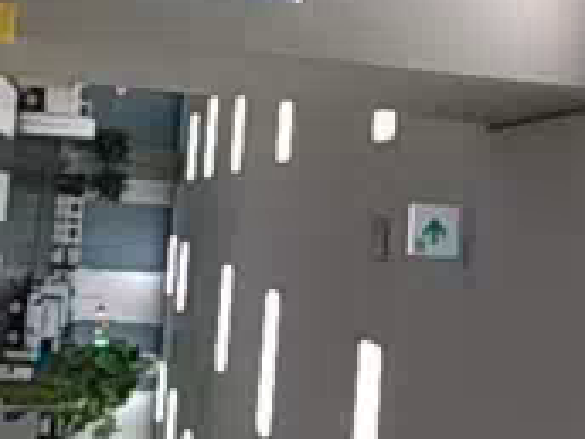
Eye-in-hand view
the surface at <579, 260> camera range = 2.64 m.
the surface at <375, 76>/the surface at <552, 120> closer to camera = The surface at <375, 76>.
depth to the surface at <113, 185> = 11.55 m.
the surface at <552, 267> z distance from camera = 2.79 m.
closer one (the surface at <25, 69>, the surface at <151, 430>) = The surface at <25, 69>.
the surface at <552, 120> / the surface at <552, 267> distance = 0.53 m.
